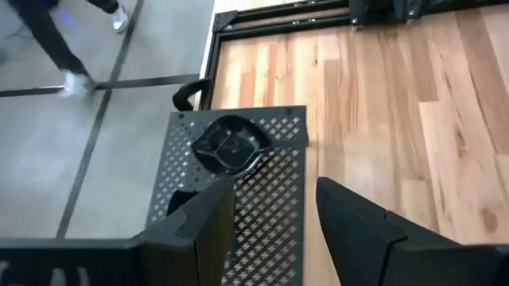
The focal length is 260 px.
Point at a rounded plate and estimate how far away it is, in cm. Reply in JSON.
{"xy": [231, 144], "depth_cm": 34.0}
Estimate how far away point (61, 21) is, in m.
2.550
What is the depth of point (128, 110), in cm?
184.1
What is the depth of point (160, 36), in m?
2.076
